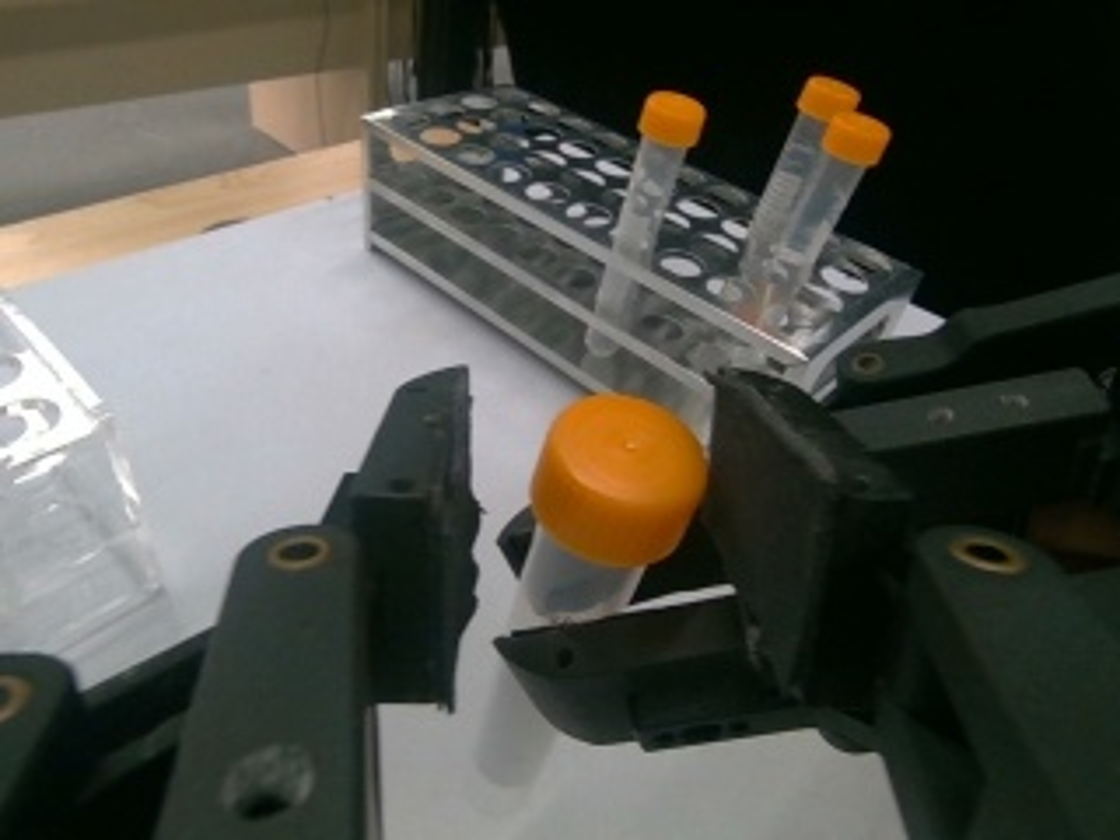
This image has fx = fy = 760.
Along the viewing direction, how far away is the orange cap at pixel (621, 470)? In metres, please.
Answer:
around 0.094 m
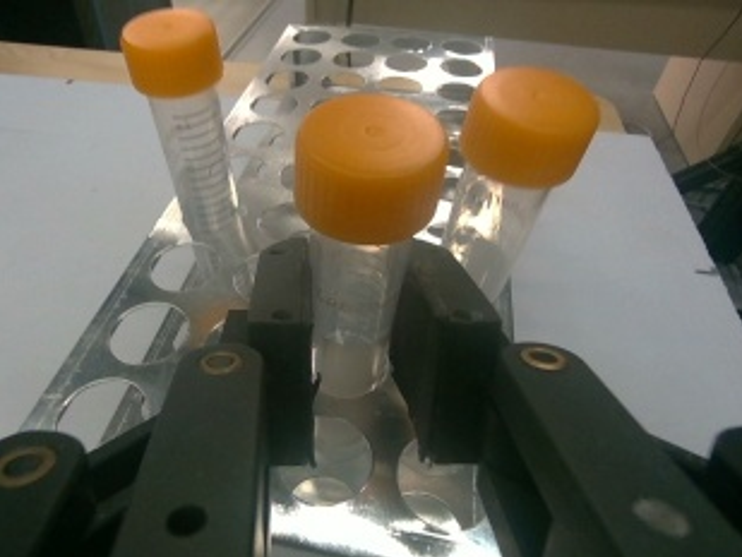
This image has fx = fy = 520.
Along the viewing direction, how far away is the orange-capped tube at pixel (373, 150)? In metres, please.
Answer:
around 0.059 m
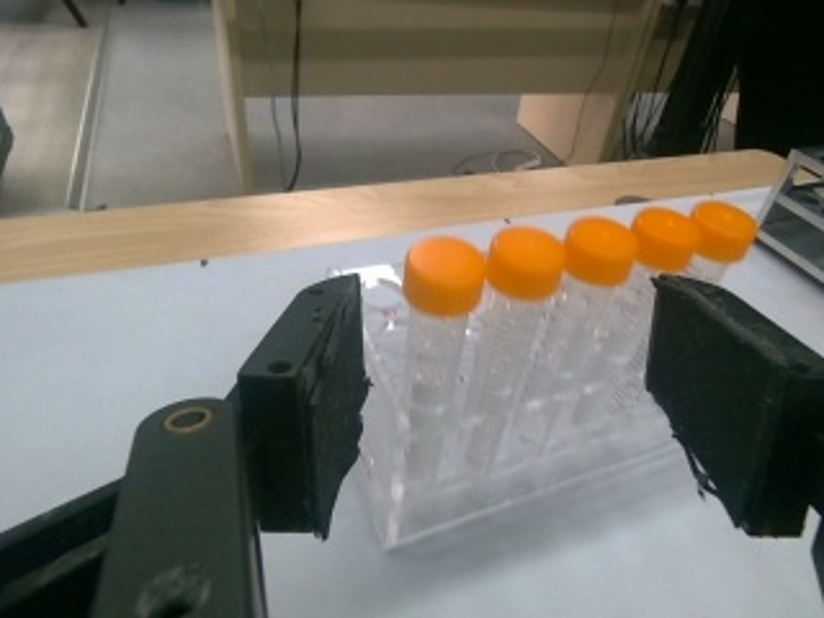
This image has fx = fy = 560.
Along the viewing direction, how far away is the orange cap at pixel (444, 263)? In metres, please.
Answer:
around 0.151 m
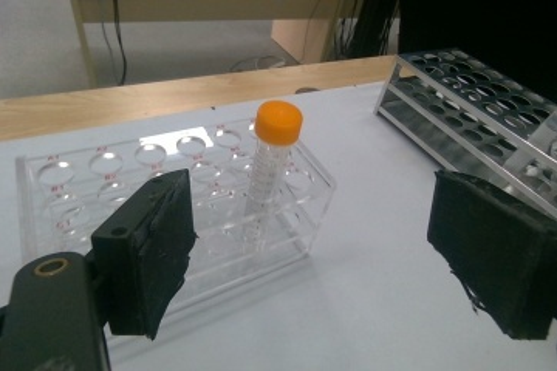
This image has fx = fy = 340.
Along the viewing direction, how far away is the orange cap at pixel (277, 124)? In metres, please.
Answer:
around 0.147 m
